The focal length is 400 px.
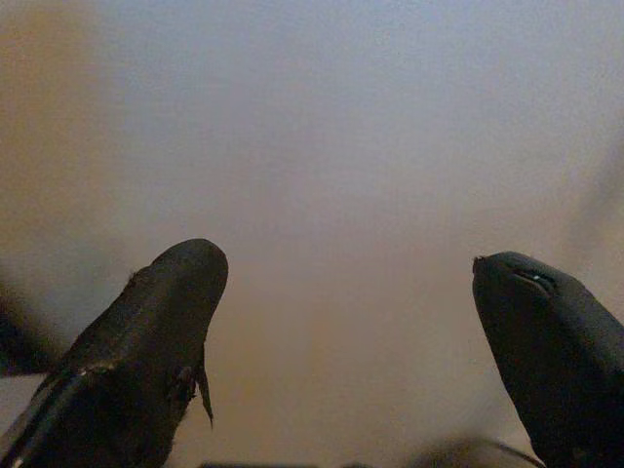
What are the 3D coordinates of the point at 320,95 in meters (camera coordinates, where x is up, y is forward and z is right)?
(0.074, 0.211, 0.002)

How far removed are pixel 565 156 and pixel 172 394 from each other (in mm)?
317

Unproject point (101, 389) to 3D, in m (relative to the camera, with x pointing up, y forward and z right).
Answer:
(-0.022, 0.057, -0.031)

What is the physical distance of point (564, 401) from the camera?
0.067 meters

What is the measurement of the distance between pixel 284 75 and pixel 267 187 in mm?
64

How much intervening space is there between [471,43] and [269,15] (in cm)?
11.4

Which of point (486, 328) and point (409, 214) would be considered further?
point (409, 214)

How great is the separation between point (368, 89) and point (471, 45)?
6.3 cm

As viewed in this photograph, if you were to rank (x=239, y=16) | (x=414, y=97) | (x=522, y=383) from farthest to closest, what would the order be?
(x=414, y=97) → (x=239, y=16) → (x=522, y=383)

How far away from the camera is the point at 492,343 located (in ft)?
0.303

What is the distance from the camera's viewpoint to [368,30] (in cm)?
19.9

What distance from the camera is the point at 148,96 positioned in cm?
18.5

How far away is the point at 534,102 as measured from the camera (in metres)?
0.255

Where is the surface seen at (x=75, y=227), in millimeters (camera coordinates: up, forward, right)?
(3, 210, -129)

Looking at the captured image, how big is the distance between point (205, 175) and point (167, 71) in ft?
0.185

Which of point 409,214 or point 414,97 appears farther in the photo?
point 409,214

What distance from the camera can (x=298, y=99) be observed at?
209 millimetres

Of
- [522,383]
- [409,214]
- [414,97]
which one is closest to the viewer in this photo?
[522,383]

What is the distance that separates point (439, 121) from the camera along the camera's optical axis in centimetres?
24.4

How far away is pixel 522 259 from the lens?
0.276 ft

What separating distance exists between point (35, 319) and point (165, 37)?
0.577ft

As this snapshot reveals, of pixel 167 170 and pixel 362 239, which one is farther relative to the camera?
pixel 362 239

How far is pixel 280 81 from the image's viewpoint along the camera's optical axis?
20.0 cm
